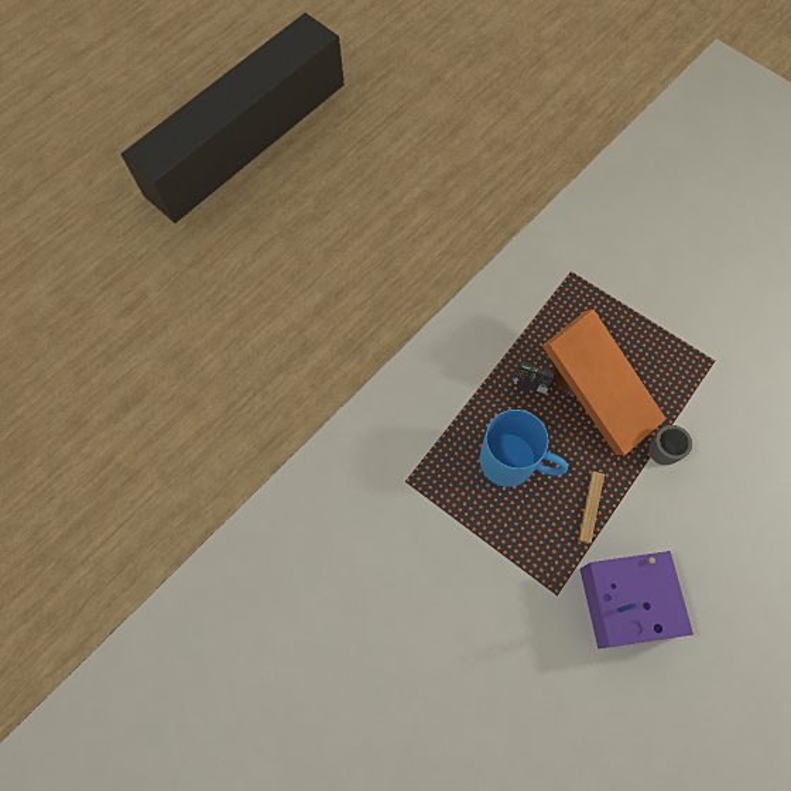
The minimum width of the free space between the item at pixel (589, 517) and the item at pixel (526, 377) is 13.0 cm.
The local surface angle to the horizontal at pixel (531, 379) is 90 degrees.
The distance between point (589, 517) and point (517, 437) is 14.7 cm.
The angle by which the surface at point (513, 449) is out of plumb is 90 degrees.
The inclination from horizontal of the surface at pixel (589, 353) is 26 degrees.
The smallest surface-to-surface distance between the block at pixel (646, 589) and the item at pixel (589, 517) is 3.0 cm.
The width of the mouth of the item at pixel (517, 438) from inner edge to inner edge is 7.7 cm.
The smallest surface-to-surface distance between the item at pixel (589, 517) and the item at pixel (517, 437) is 5.1 cm.
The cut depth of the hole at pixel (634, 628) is 0.3 cm.
